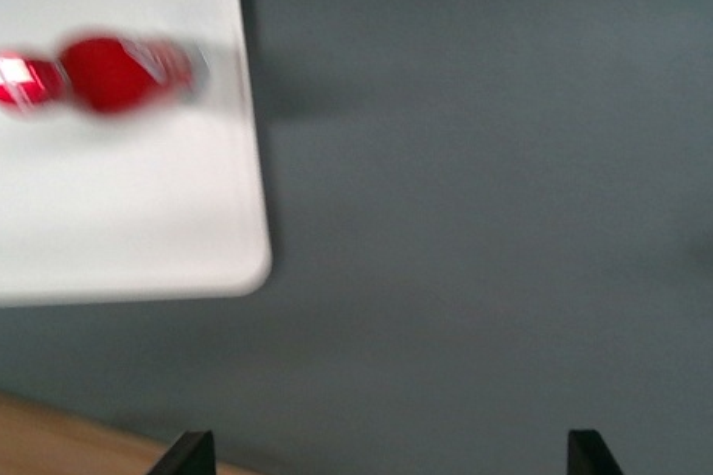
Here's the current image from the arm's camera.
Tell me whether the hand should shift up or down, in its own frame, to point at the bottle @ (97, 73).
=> up
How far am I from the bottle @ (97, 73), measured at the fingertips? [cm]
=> 28.0
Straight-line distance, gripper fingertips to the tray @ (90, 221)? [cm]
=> 41.1
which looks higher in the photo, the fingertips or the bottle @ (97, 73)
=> the bottle @ (97, 73)
